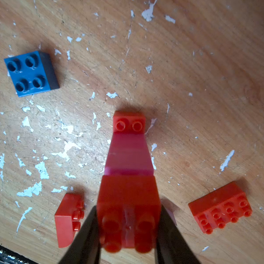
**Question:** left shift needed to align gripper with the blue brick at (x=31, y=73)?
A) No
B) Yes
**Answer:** B)

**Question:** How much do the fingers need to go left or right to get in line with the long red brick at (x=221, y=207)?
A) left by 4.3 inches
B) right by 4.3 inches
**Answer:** B)

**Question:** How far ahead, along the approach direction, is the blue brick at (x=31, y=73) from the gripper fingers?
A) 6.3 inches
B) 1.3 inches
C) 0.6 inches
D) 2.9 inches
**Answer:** D)

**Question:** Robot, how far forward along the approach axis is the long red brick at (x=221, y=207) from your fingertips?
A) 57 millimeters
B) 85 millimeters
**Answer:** A)

